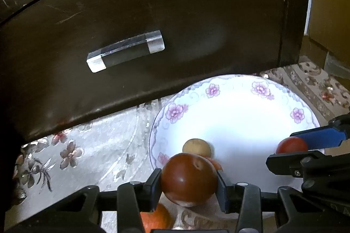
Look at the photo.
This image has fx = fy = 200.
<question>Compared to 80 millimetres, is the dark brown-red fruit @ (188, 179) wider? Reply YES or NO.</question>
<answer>NO.</answer>
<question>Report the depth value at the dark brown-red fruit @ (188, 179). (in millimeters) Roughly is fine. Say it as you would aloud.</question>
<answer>One hundred nineteen millimetres.</answer>
